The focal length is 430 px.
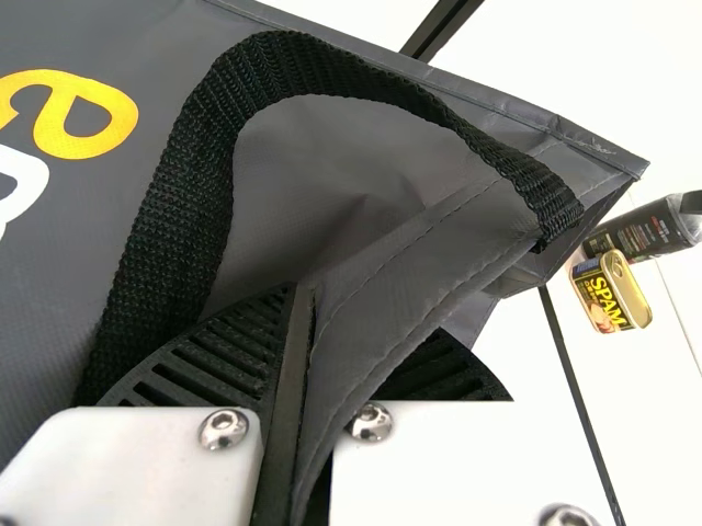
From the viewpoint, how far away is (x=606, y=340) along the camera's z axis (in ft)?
1.742

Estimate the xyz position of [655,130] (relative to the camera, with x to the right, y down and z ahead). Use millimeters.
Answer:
(481, -198, 668)

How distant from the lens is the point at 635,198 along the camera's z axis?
689 mm

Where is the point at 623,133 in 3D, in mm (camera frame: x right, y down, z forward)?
(445, -202, 692)

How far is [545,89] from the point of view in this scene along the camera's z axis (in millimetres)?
523

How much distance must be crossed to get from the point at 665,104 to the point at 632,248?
0.269 m

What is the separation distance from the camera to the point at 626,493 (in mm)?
458

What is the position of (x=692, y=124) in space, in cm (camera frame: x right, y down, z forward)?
(50.6, -19.6, 62.8)

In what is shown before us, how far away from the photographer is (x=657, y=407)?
0.535m

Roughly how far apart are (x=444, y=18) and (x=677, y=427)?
56.8 centimetres

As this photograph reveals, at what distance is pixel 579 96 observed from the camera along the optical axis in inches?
21.92

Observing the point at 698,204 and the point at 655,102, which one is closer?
the point at 698,204

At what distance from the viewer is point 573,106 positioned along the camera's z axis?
579 millimetres

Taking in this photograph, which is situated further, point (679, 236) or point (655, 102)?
point (655, 102)

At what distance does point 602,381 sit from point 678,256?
280mm

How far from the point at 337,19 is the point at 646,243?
43.9 centimetres

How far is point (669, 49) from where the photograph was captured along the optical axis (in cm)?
50.1

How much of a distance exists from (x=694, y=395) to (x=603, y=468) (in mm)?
241

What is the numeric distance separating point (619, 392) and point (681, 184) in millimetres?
347

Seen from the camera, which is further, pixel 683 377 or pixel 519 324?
pixel 683 377

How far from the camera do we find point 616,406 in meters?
0.500
